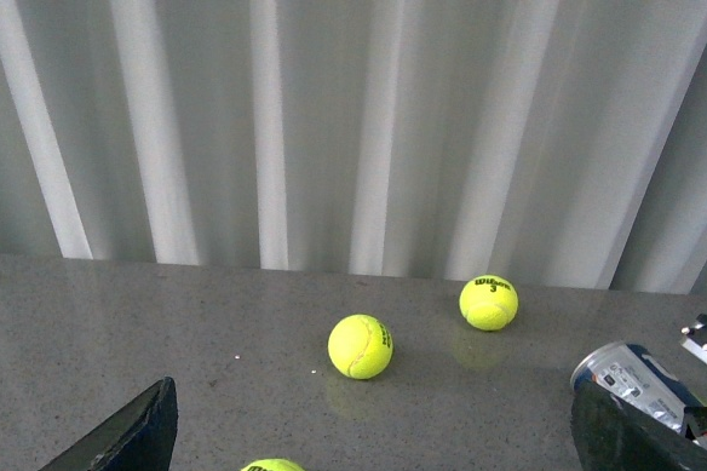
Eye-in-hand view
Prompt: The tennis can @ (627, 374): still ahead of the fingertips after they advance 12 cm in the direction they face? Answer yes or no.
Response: Yes.

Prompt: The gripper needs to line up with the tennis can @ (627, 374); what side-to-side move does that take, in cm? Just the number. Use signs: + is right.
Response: 21

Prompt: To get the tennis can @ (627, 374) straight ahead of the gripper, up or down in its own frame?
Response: down

